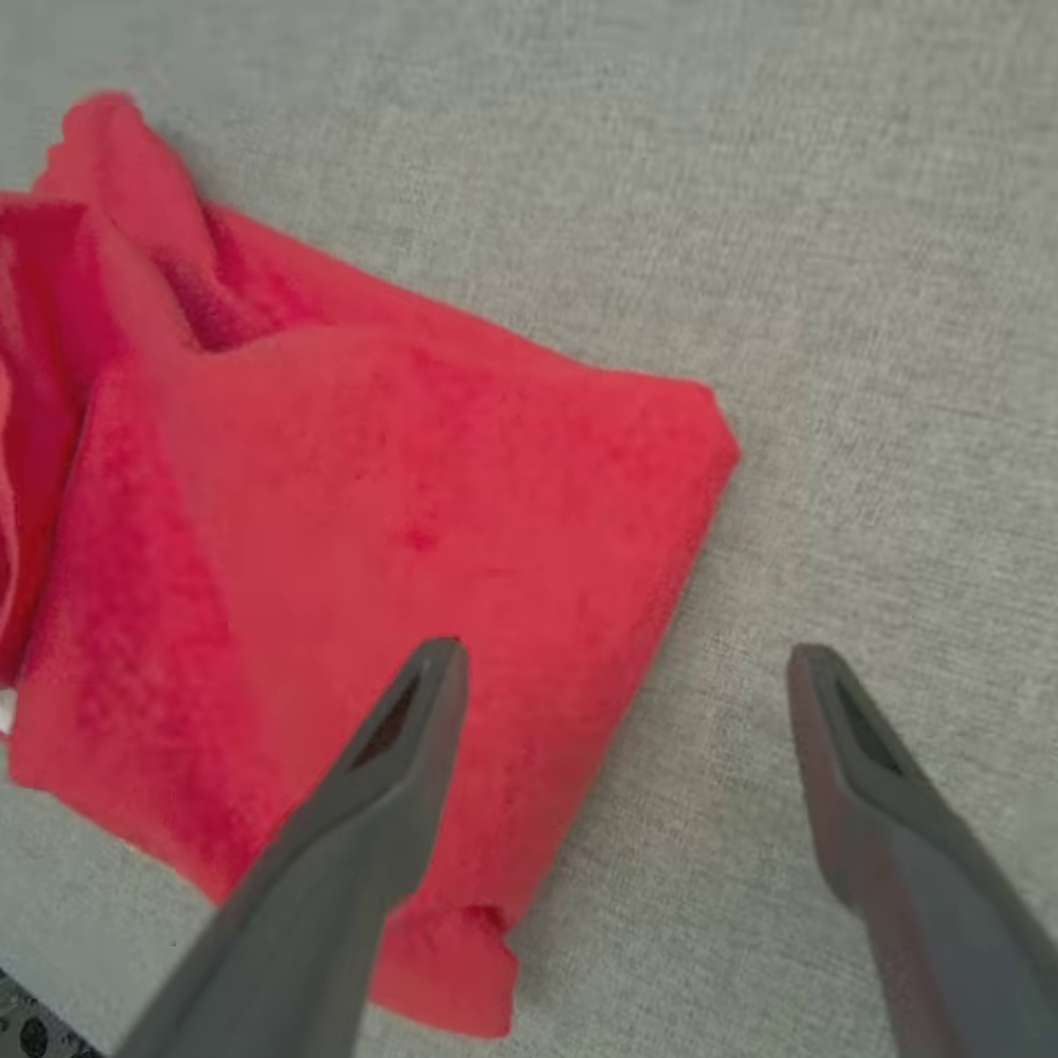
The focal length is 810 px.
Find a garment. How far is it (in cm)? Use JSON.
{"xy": [334, 542], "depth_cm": 16.8}
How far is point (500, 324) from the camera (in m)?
0.192
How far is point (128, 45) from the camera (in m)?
0.251
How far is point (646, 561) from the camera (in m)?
0.154
